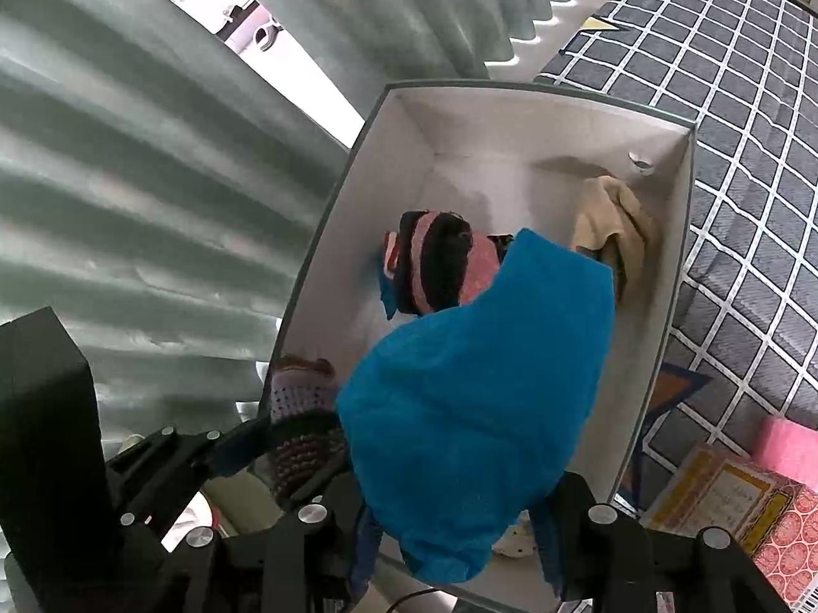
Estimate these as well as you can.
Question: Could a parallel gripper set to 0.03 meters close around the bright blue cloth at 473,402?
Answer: No

